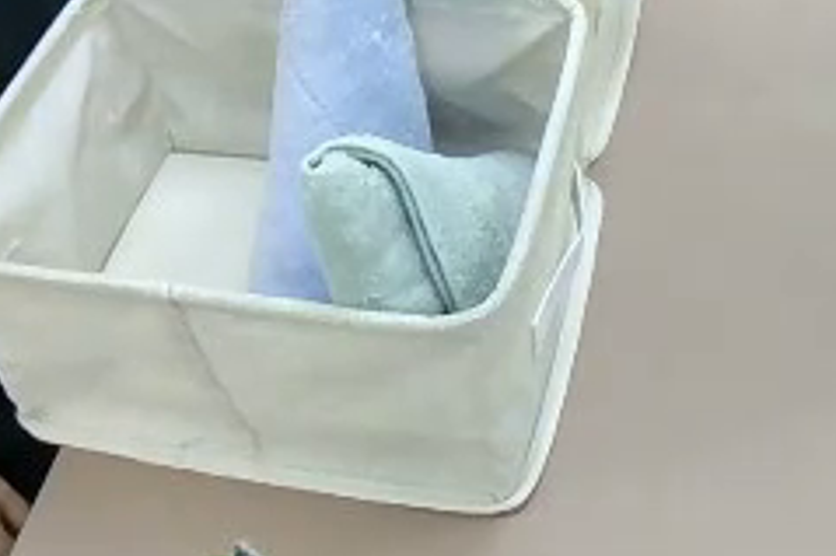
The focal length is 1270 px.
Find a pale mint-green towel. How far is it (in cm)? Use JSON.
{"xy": [411, 229], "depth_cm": 48.5}
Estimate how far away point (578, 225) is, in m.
0.663
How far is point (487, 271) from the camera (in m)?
0.539
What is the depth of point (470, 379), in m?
0.505
